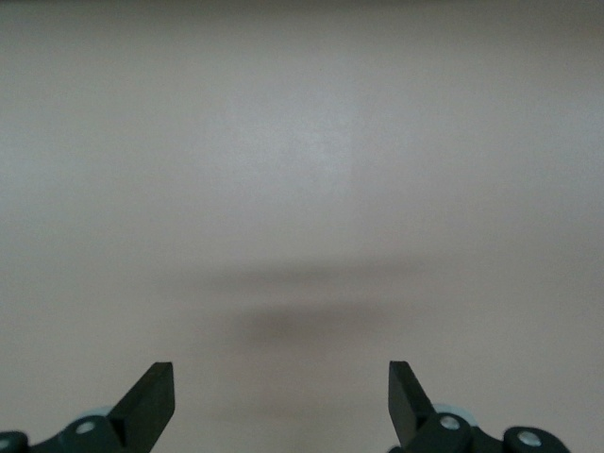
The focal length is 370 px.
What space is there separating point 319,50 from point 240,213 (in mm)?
274

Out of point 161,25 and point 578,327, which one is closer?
point 161,25

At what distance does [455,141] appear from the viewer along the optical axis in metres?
0.56

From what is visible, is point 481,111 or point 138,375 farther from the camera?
point 138,375

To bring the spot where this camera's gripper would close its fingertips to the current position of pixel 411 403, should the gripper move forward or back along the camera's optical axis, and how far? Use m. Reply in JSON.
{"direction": "back", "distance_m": 0.048}

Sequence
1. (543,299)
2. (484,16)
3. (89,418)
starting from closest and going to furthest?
(89,418) < (484,16) < (543,299)

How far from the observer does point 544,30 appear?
21.35 inches

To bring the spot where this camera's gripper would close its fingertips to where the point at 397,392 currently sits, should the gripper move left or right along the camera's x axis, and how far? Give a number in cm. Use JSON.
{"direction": "right", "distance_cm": 4.4}

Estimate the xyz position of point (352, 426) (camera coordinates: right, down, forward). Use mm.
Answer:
(79, 324, 603)

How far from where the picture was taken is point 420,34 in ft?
1.78

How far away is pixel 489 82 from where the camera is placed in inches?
21.65

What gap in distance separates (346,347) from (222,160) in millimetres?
356

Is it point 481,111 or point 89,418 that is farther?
point 481,111

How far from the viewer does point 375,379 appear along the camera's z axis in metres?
0.59

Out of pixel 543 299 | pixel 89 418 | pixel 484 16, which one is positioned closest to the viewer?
pixel 89 418

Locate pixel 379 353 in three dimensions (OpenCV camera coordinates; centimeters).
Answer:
(12.1, 19.9, 59.1)

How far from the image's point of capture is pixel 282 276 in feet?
1.90

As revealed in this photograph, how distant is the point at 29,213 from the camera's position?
57.1cm

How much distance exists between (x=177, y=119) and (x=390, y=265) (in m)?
0.40

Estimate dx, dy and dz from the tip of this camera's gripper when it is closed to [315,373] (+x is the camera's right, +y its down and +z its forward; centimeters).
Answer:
(2.8, 17.0, 43.0)

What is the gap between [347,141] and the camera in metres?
0.56

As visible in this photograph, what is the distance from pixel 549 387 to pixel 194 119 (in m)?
0.71

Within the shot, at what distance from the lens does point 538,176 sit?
56.4 centimetres

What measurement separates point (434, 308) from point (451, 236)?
0.12m

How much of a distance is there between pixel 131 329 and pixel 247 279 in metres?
0.21

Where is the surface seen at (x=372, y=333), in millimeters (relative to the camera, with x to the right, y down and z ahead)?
(108, 166, 588)

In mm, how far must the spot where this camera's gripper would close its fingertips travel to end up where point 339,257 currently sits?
418
